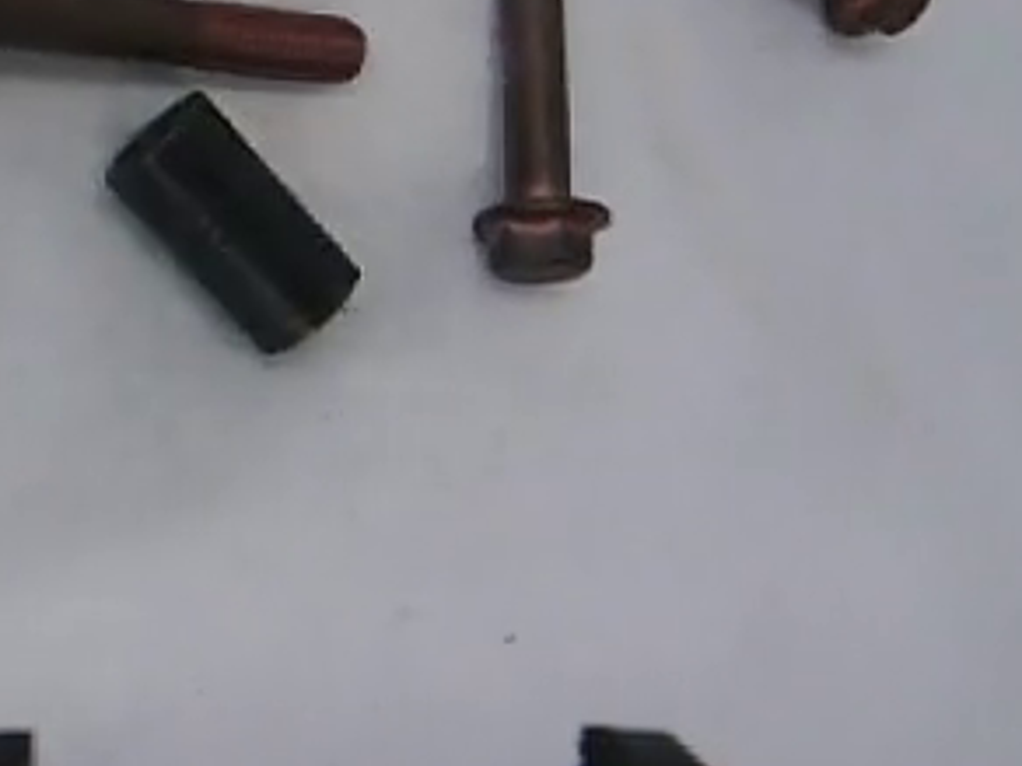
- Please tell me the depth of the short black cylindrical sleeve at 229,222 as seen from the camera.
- 22.4 cm
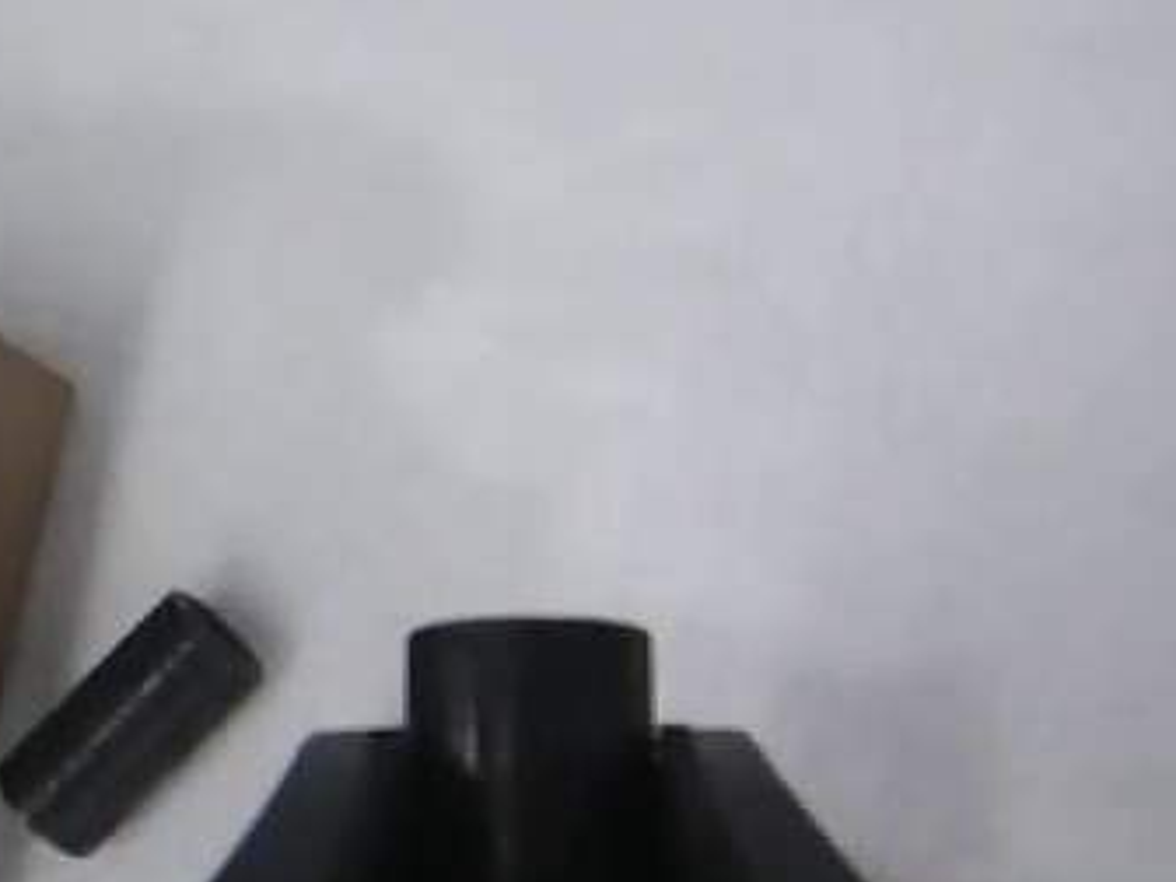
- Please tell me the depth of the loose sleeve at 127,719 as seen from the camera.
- 22.9 cm
